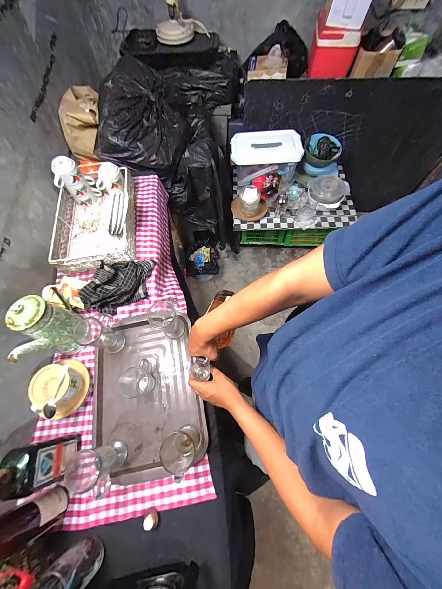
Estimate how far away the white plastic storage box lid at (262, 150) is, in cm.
128.8
